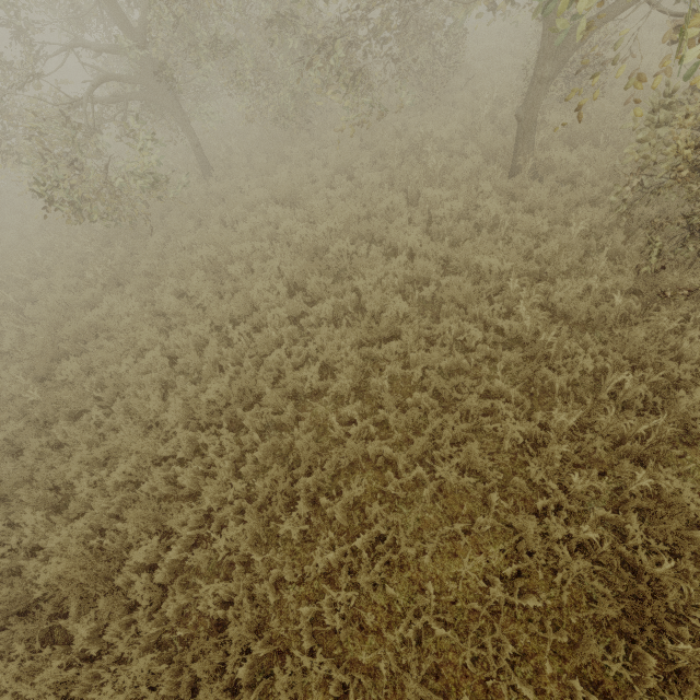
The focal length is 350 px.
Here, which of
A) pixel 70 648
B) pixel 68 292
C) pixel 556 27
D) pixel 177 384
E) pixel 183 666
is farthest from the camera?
pixel 68 292

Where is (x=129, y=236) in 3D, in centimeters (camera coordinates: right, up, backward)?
(-714, 367, -1134)

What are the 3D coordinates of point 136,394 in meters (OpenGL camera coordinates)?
(-4.54, -0.94, -7.43)

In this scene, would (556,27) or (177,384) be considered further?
(177,384)

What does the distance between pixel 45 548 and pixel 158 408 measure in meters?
2.73

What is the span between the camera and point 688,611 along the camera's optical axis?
371 centimetres

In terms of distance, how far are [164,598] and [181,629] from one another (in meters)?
0.67

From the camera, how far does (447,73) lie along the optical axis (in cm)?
1087

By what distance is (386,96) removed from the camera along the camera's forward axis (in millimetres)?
12008

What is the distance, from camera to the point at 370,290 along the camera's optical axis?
7.67 metres

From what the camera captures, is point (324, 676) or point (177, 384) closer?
point (324, 676)

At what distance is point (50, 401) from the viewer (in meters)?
7.32

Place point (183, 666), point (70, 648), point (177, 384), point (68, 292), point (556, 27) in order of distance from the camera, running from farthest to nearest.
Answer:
point (68, 292) → point (177, 384) → point (70, 648) → point (183, 666) → point (556, 27)

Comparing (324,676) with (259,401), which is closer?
(324,676)

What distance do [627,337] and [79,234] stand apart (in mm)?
14422

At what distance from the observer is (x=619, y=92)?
30.5 feet

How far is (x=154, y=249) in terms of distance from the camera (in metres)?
10.1

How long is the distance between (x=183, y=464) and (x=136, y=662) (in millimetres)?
2684

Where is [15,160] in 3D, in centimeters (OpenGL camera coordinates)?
(-1016, 577, -1064)

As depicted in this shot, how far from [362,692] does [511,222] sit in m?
8.37

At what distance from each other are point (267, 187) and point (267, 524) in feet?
31.2

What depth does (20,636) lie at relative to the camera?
4.85m

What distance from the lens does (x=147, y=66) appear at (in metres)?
9.75
